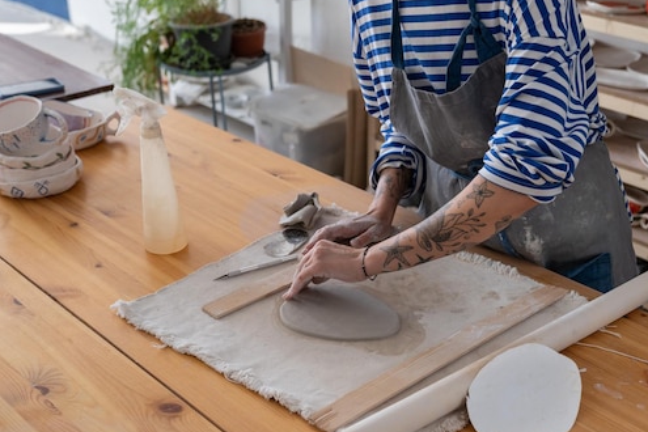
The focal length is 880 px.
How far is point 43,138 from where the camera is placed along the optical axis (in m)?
1.81

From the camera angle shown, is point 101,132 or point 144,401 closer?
point 144,401

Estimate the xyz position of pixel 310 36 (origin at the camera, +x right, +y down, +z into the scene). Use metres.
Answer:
(-0.06, -0.78, 3.79)

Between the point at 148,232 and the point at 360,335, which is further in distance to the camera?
the point at 148,232

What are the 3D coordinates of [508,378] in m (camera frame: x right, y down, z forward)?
(0.25, 0.22, 1.20)

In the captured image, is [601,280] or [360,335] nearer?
[360,335]

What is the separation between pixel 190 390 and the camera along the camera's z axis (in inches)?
48.7

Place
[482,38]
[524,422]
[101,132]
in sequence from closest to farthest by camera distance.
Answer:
[524,422] → [482,38] → [101,132]

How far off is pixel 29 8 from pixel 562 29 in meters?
5.47

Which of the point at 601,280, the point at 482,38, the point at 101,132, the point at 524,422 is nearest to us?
the point at 524,422

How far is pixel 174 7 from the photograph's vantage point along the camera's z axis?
11.8 ft

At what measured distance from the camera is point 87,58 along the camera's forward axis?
5.15 meters

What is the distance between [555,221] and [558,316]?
25 centimetres

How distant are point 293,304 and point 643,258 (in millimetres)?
1626

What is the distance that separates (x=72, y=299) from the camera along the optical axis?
146 cm

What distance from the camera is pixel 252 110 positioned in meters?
3.56

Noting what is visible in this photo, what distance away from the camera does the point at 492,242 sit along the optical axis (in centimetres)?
158

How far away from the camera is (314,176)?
74.3 inches

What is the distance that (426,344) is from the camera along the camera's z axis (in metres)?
1.30

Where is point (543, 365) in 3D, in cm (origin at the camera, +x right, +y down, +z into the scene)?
(31, 21, 123)

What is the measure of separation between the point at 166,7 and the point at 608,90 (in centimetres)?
189

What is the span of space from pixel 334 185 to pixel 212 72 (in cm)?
177

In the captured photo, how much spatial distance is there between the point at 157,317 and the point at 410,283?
418 millimetres
